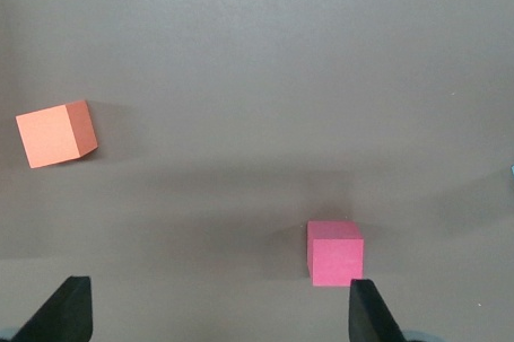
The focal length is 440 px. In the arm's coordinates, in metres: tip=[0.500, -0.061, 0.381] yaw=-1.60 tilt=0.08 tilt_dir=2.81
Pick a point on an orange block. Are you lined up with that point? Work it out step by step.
Orange block: pixel (57, 134)
Spot straight below the gripper: (249, 121)
Error right in the image ≈ -0.214 m
Error up in the image ≈ -0.001 m
Image right, in the arm's axes = (cos(yaw), sin(yaw)) = (cos(-1.60), sin(-1.60)) = (-0.029, -1.000)
Image up, in the arm's axes = (-sin(yaw), cos(yaw)) = (1.000, -0.029)
Move = error right × image right + error up × image up = -0.214 × (-0.029, -1.000) + (-0.001) × (1.000, -0.029) = (0.005, 0.214) m
New position = tip + move = (0.500, -0.061) + (0.005, 0.214) = (0.505, 0.153) m
Length of the move = √(0.005² + 0.214²) = 0.214 m
Lined up (within 0.02 m)? 0.214 ≥ 0.02, so no
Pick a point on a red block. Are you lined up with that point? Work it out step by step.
Red block: pixel (334, 243)
Spot straight below the gripper: (249, 121)
Error right in the image ≈ 0.098 m
Error up in the image ≈ -0.134 m
Image right, in the arm's axes = (cos(yaw), sin(yaw)) = (cos(-1.60), sin(-1.60)) = (-0.029, -1.000)
Image up, in the arm's axes = (-sin(yaw), cos(yaw)) = (1.000, -0.029)
Move = error right × image right + error up × image up = 0.098 × (-0.029, -1.000) + (-0.134) × (1.000, -0.029) = (-0.137, -0.094) m
New position = tip + move = (0.500, -0.061) + (-0.137, -0.094) = (0.363, -0.155) m
Length of the move = √((-0.137)² + (-0.094)²) = 0.166 m
Lined up (within 0.02 m)? 0.166 ≥ 0.02, so no
